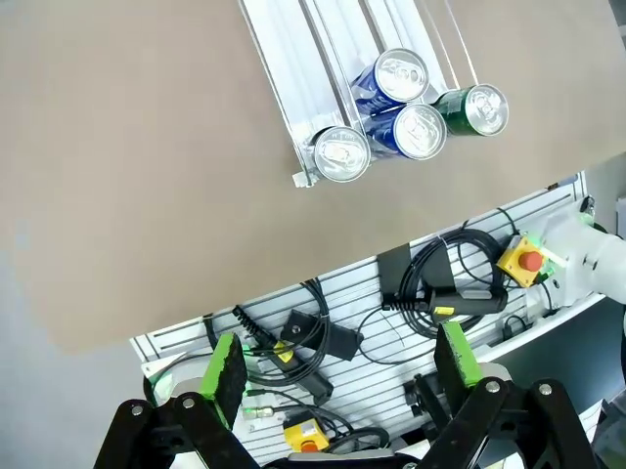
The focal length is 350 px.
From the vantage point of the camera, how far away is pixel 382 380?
708mm

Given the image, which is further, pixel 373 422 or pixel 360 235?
pixel 373 422

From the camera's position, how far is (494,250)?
64.8cm

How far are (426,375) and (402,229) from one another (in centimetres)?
40.4

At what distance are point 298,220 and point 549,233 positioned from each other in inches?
21.55

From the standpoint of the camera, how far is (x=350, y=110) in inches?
16.52

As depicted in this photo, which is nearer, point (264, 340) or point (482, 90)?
point (482, 90)

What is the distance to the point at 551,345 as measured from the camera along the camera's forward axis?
66.9 cm

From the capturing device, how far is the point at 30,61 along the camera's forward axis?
1.178 ft

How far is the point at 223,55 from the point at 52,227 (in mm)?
349

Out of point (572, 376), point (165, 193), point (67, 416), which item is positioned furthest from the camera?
point (67, 416)

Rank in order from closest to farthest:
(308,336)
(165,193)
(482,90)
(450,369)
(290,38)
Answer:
(450,369) → (482,90) → (290,38) → (165,193) → (308,336)

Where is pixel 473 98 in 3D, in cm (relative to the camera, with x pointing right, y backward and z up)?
(15.3, -29.6, 13.4)

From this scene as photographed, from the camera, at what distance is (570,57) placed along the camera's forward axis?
0.424m

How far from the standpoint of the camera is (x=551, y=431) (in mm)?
76

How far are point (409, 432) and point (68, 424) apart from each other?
6.399 feet

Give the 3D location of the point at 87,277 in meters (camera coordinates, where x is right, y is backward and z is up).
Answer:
(-0.334, -0.451, -0.057)

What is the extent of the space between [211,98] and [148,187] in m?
0.142

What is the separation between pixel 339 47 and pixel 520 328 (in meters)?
0.705

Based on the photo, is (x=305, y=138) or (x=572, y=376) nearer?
(x=305, y=138)

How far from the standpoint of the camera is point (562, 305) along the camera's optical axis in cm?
64.6

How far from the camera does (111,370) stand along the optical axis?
4.773 feet

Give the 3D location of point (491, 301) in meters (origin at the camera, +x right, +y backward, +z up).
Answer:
(0.351, -0.631, -0.123)
